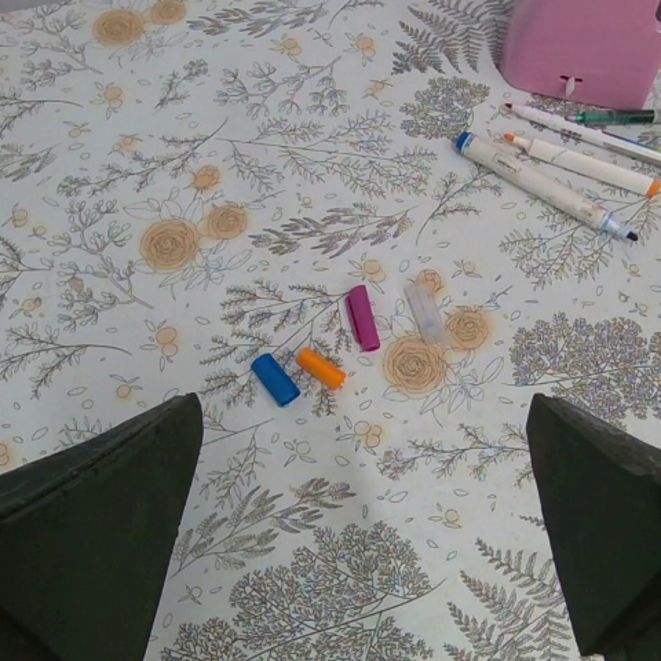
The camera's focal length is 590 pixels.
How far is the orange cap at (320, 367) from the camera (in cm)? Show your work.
True size ≈ 3.2 cm
Opposite edges: (299, 352), (340, 383)
Size in pixels = √((340 − 299)² + (383 − 352)²) = 51 px
Depth = focal length × true size / size in pixels = 590 × 3.2 / 51 = 37.0 cm
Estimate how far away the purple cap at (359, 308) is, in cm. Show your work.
True size ≈ 4.2 cm
Opposite edges: (354, 286), (370, 351)
Size in pixels = √((370 − 354)² + (351 − 286)²) = 67 px
Depth = focal length × true size / size in pixels = 590 × 4.2 / 67 = 37.0 cm
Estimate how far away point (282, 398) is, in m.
0.352
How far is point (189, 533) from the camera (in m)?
0.334
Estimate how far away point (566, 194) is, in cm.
39.7
